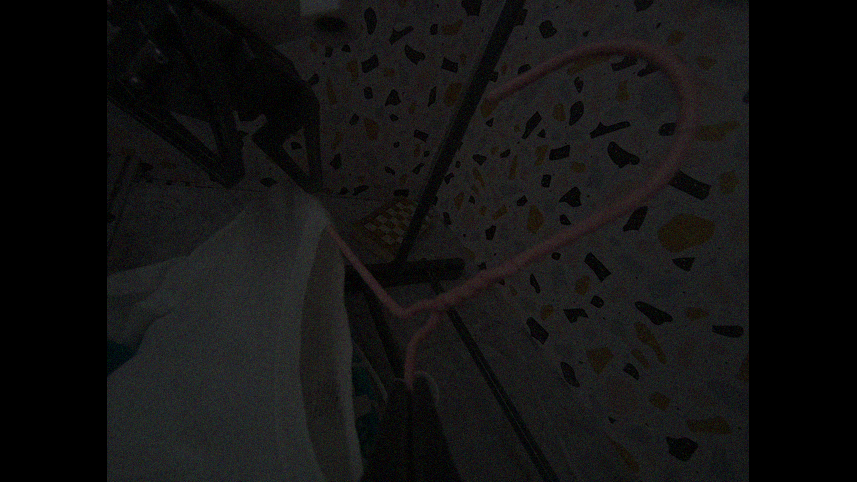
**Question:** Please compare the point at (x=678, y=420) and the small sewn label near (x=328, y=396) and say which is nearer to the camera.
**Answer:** When the point at (x=678, y=420) and the small sewn label near (x=328, y=396) are compared by distance to the camera, the closer is the small sewn label near (x=328, y=396).

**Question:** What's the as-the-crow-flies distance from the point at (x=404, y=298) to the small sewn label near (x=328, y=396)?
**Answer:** The distance of the point at (x=404, y=298) from the small sewn label near (x=328, y=396) is about 39 cm.

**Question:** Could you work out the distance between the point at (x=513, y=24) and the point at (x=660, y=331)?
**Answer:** The point at (x=660, y=331) lies at a distance from the point at (x=513, y=24) of about 51 cm.

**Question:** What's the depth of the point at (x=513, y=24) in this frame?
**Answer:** From the look of it, the point at (x=513, y=24) is 35 cm from the camera.

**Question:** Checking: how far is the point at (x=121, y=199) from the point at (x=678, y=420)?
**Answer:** The vector from the point at (x=121, y=199) to the point at (x=678, y=420) has a length of 100 cm.

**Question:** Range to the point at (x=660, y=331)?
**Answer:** From the lens, the point at (x=660, y=331) is about 49 cm away.

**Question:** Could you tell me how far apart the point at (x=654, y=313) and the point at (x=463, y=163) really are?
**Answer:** A string stretched from the point at (x=654, y=313) to the point at (x=463, y=163) would measure 55 cm.

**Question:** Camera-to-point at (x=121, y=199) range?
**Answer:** From where the picture was taken, the point at (x=121, y=199) is about 43 cm away.

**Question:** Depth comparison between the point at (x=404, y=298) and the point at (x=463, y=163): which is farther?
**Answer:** Ranking the point at (x=404, y=298) and the point at (x=463, y=163) by depth, the farther comes out as the point at (x=463, y=163).

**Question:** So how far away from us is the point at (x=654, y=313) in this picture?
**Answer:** The estimated depth of the point at (x=654, y=313) from the camera is 49 cm.

